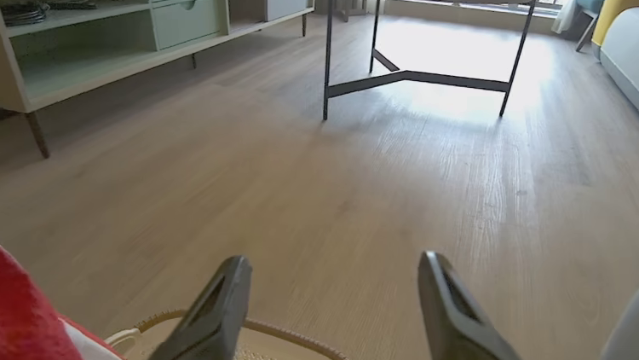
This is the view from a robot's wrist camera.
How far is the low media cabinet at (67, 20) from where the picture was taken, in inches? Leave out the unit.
45.9
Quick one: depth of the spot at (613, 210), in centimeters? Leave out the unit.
106.0
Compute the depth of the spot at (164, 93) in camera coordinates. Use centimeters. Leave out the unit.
172.4
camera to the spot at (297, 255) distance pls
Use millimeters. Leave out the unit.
886
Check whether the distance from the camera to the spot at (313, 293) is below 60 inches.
Yep.
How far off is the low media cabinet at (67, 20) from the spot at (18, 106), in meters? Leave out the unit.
0.269
